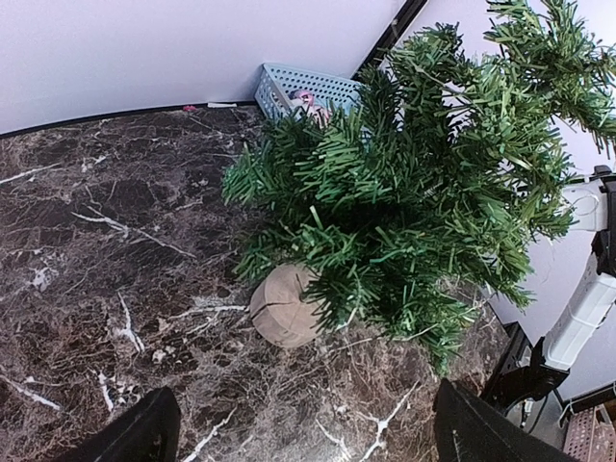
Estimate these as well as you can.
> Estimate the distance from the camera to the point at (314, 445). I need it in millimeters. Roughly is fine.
325 millimetres
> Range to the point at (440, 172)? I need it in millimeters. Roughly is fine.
167 millimetres
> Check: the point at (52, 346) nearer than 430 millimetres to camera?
Yes
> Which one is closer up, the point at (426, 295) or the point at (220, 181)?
The point at (426, 295)
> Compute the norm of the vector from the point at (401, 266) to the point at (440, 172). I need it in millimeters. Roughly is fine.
56 millimetres
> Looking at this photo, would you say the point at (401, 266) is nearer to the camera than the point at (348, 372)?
Yes
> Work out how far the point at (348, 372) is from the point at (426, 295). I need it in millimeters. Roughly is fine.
264 millimetres
